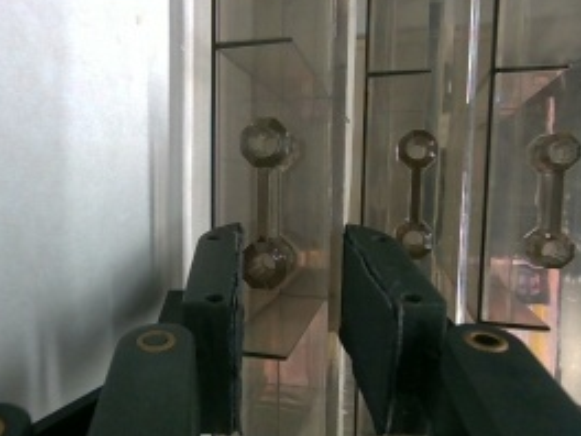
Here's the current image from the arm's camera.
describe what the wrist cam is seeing The gripper's two dark fingers reach up from the bottom, in front of a row of clear plastic panels. Each panel has a see-through dumbbell-shaped piece on it. A plain pale surface fills the left side.
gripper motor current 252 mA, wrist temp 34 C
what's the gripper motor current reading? 252 mA
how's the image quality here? A bit soft and low-res
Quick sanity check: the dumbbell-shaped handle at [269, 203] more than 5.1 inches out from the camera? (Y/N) N.
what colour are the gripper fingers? They're a very dark grey, close to black.
